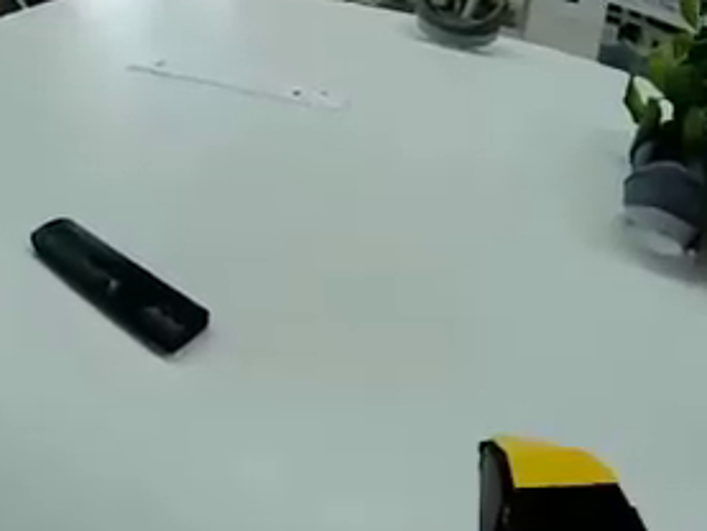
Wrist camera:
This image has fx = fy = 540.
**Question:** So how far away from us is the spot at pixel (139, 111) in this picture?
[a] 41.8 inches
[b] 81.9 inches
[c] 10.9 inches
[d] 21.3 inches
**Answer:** d

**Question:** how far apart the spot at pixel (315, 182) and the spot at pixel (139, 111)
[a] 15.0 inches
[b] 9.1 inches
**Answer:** b

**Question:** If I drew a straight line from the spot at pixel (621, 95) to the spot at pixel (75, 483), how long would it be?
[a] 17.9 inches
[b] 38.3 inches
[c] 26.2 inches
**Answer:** b

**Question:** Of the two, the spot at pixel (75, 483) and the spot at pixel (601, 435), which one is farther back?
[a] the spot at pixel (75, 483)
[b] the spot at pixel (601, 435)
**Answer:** b

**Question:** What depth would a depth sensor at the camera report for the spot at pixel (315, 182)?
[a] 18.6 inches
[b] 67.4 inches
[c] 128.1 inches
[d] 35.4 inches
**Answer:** a

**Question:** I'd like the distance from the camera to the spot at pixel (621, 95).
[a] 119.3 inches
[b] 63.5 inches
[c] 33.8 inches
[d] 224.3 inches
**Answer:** c

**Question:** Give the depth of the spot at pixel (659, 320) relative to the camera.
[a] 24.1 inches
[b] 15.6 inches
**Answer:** b

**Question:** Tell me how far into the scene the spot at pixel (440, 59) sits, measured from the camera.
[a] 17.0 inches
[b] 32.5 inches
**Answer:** b

